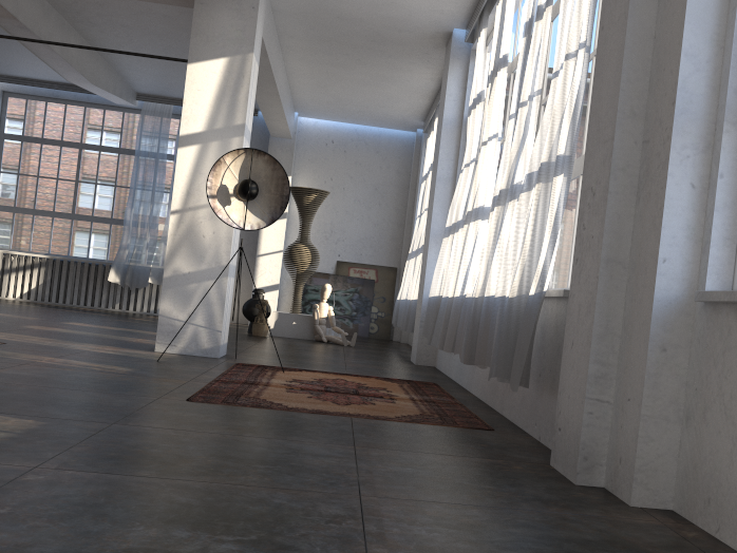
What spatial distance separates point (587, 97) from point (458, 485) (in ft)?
9.31

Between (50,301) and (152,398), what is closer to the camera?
(152,398)

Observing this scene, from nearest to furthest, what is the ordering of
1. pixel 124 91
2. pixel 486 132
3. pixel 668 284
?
pixel 668 284, pixel 486 132, pixel 124 91

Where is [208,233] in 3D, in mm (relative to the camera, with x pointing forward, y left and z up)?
(8900, 1482, 395)

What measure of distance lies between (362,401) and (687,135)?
333 cm

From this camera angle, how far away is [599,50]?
4411 mm

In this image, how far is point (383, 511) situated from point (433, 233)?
8119 millimetres

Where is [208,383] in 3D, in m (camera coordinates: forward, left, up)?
(6.51, 1.09, -0.74)

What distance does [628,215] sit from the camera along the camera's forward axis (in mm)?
3957

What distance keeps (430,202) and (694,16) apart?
7.93 metres

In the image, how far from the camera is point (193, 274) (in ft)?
29.2

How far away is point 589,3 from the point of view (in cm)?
517

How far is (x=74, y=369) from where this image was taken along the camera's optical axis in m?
6.52

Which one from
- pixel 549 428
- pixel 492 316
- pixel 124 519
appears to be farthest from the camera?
pixel 492 316

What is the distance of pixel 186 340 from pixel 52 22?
578 centimetres

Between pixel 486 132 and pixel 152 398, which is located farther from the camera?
pixel 486 132

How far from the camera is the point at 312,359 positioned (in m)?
10.1

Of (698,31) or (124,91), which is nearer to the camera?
(698,31)

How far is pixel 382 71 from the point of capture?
13.5 meters

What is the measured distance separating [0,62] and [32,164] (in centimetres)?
202

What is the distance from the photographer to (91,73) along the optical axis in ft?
47.5

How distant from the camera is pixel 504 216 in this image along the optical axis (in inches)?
256

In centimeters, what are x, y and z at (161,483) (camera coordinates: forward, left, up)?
(318, 69, -69)
